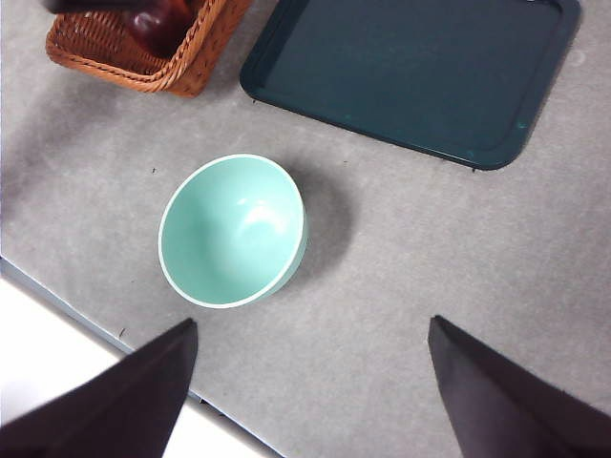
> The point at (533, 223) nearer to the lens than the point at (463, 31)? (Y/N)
Y
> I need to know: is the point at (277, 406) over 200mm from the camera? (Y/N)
Y
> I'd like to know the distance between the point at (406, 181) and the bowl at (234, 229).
151mm
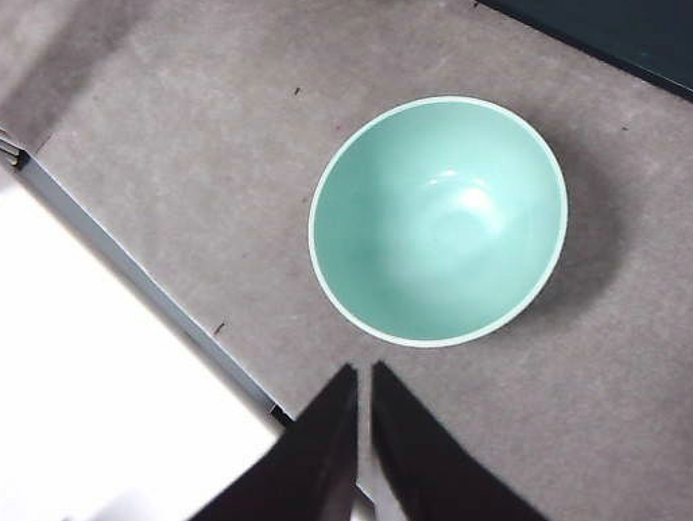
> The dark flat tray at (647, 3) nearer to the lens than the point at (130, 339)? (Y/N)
Y
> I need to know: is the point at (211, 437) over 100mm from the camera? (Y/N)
Y
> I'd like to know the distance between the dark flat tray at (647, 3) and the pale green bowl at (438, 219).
159mm
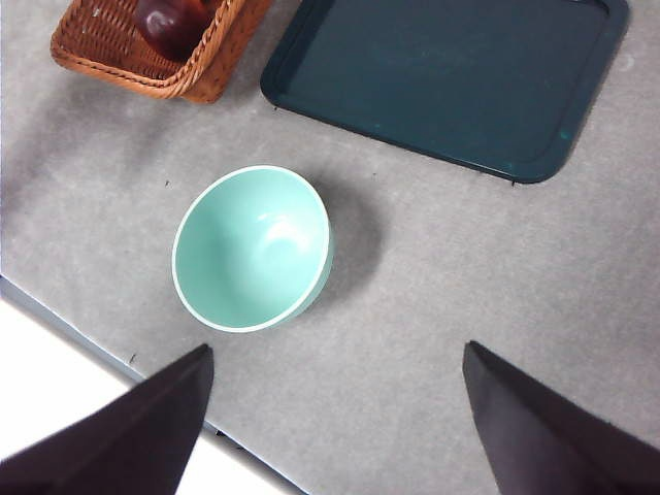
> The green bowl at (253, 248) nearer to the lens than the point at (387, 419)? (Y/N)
N
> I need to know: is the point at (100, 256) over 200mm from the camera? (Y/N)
Y
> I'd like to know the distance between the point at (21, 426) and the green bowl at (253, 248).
259mm
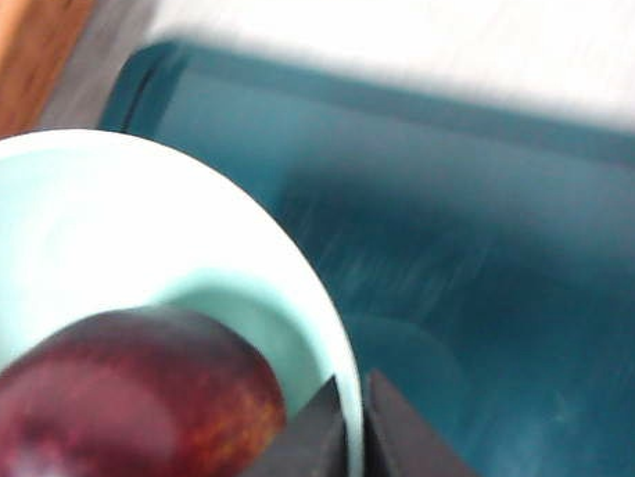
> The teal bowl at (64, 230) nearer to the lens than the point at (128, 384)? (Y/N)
N
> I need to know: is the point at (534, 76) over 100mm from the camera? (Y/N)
Y
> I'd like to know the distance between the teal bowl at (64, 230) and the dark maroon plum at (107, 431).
50mm
